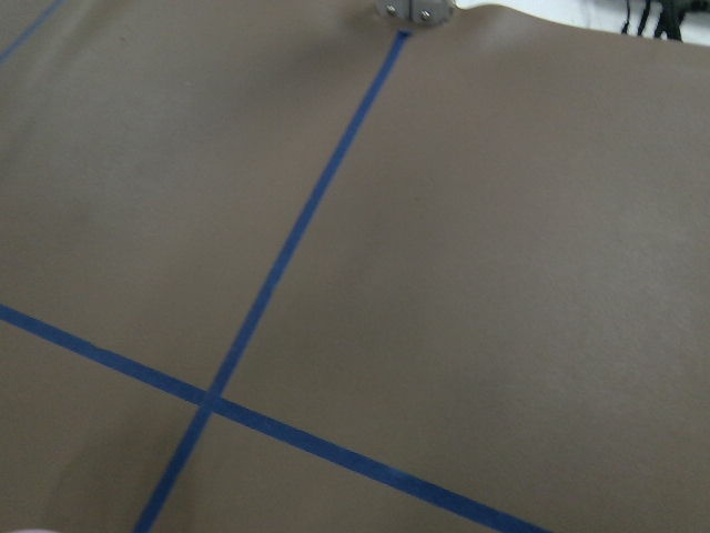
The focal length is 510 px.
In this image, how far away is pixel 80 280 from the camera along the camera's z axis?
383 millimetres

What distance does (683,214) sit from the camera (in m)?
0.345

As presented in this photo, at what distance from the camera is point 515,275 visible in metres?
0.340

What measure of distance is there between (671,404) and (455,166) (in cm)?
21.0

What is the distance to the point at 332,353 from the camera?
33.1cm

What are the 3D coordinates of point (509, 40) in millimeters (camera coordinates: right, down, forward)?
(133, -193, 441)

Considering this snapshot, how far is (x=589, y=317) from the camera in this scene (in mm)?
321

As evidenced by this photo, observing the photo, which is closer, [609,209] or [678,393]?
[678,393]

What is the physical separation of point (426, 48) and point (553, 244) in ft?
0.710

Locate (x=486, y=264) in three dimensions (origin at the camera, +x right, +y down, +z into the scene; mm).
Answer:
(89, 0, 346)

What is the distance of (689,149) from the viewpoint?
36.8cm

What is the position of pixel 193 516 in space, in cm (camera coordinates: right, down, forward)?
(-9.3, 14.6, 29.5)

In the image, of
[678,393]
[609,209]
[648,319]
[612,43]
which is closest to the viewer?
[678,393]

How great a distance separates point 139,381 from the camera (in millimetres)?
339

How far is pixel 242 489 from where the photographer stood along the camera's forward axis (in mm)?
299

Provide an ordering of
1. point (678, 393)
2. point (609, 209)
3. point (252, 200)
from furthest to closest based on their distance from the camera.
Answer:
1. point (252, 200)
2. point (609, 209)
3. point (678, 393)

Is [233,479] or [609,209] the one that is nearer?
[233,479]

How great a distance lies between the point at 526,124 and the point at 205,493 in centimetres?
34.2

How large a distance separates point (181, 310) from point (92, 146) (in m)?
0.194

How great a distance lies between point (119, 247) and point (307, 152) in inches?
6.43

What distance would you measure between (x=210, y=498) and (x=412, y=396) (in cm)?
13.2

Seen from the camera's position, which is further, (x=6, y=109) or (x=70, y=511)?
(x=6, y=109)

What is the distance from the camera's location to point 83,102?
0.476 m
